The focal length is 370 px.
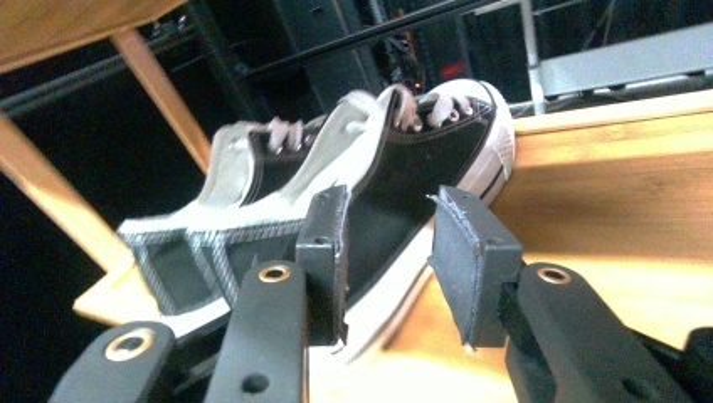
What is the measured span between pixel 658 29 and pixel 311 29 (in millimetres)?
1378

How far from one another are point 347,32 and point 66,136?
3.450 feet

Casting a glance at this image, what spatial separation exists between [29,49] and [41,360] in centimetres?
87.4

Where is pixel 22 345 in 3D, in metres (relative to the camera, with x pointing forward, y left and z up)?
(0.815, 0.746, -0.323)

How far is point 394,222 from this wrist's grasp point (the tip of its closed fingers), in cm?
6.5

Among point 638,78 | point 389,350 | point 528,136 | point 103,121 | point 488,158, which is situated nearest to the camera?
point 389,350

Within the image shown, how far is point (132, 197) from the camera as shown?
1.10m

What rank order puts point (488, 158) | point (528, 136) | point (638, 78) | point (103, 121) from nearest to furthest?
point (488, 158) → point (528, 136) → point (103, 121) → point (638, 78)

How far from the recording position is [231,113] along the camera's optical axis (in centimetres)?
145.1

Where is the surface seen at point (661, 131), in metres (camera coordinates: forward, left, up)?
(0.213, -0.180, 0.041)

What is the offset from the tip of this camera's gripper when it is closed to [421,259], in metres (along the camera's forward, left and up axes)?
(0.065, -0.023, -0.022)

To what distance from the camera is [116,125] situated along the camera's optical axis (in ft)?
3.51

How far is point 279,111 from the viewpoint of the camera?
155.9 cm

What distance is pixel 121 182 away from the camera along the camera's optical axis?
1.07 metres

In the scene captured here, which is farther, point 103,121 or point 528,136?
point 103,121

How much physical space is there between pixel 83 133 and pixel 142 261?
1.08 m

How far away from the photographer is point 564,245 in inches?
6.83

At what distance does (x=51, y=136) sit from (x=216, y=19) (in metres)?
0.70

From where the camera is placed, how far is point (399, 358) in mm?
160

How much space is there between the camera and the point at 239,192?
22.7 centimetres

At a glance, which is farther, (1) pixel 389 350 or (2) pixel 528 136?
(2) pixel 528 136

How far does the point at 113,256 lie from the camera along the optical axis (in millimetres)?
320

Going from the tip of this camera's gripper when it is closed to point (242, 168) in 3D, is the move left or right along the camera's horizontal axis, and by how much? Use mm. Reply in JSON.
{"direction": "left", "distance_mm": 80}

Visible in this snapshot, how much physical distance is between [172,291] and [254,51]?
1.50m

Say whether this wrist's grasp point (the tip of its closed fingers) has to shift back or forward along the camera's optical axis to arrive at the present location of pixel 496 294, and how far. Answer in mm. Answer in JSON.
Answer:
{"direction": "back", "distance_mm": 36}

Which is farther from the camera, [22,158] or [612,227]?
[22,158]

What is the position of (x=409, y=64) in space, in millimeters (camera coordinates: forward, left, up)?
(1885, -276, 706)
